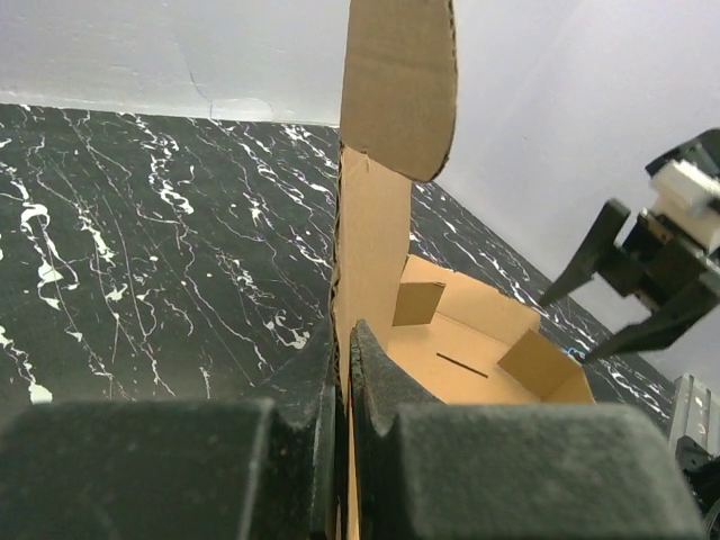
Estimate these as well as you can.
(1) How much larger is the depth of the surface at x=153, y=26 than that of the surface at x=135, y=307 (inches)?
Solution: 7.5 in
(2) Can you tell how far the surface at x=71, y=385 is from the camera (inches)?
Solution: 10.8 in
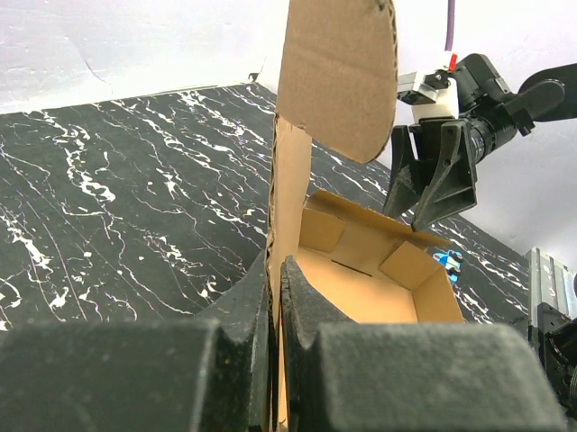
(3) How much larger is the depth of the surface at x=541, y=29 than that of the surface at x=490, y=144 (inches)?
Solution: 6.7 in
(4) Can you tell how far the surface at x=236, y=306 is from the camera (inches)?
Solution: 3.5 in
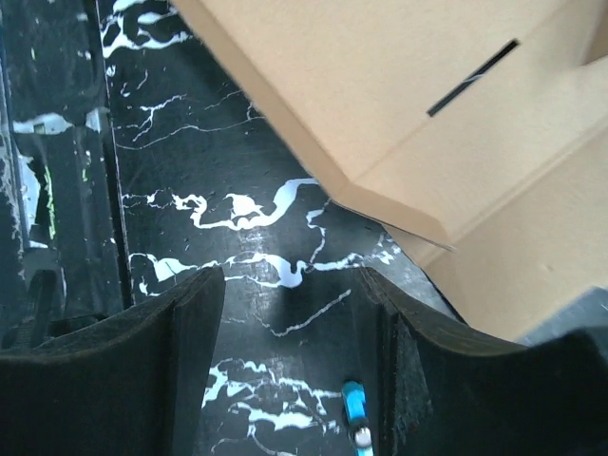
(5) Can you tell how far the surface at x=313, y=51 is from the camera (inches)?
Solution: 8.8 in
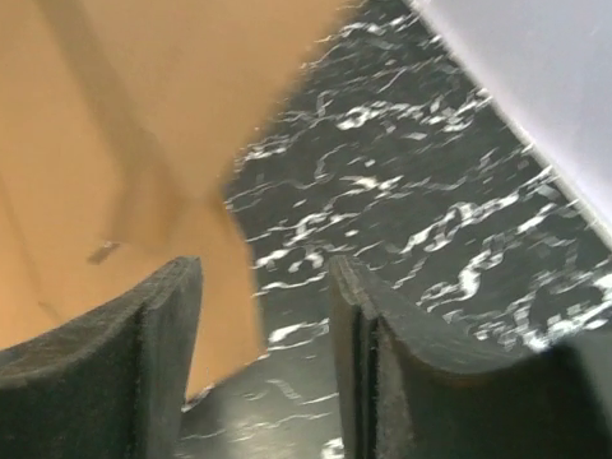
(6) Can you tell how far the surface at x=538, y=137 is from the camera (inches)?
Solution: 23.3 in
